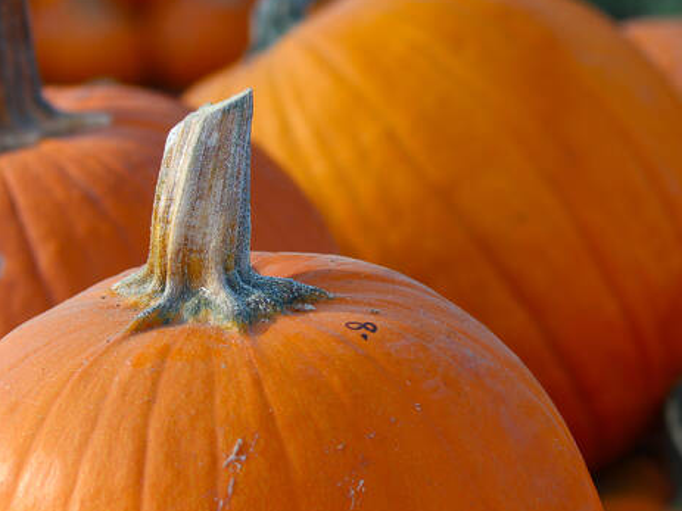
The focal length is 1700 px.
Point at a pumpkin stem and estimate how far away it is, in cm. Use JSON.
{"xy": [208, 231], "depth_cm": 60.9}
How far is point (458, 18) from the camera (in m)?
0.958
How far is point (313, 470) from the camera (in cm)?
57.4
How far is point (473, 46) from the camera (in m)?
0.943
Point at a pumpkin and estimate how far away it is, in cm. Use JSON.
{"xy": [507, 174], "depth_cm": 91.0}
